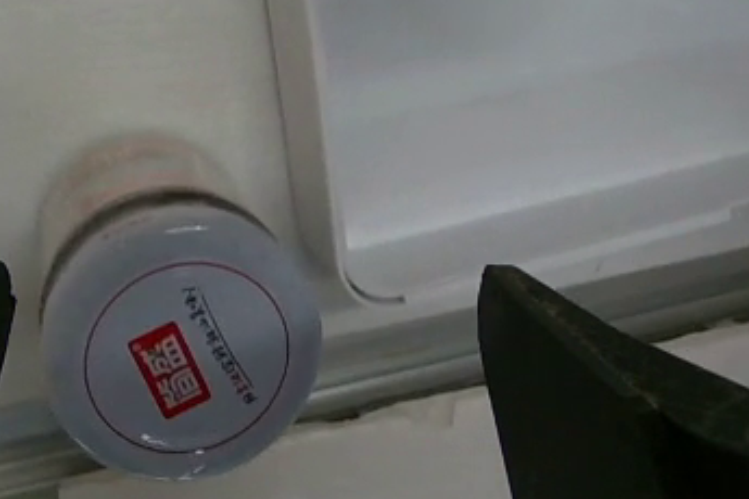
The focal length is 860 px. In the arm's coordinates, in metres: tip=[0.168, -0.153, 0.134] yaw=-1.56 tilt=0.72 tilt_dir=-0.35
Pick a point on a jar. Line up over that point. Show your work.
Jar: at (179, 313)
Spot straight below the gripper: (203, 237)
Gap right in the picture: about -0.005 m
Gap up in the picture: about -0.016 m
Picture right, in the arm's axes = (cos(yaw), sin(yaw)) = (cos(-1.56), sin(-1.56)) = (0.011, -1.000)
Picture up, in the arm's axes = (-sin(yaw), cos(yaw)) = (1.000, 0.011)
Move = gap right * picture right + gap up * picture up = -0.005 * (0.011, -1.000) + (-0.016) * (1.000, 0.011) = (-0.016, 0.005) m
Goal = tip + move = (0.168, -0.153) + (-0.016, 0.005) = (0.152, -0.148) m
Length of the move = sqrt((-0.016)^2 + 0.005^2) = 0.017 m
Lined up before moving (within 0.02 m)? 0.017 < 0.02, so yes
